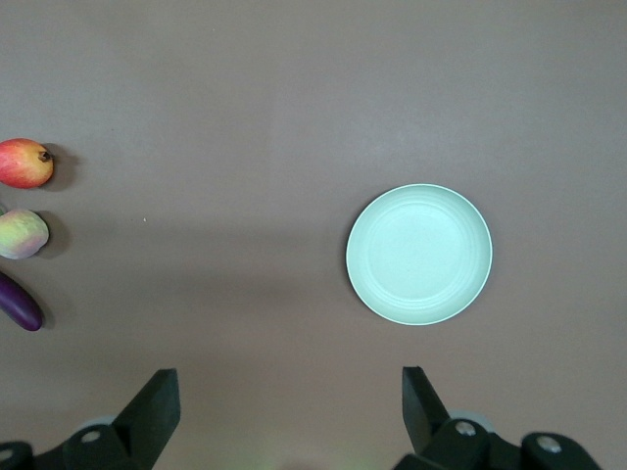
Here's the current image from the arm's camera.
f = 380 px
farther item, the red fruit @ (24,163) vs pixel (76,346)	pixel (76,346)
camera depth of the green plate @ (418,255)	61.1 centimetres
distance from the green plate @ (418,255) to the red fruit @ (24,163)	62.5 centimetres
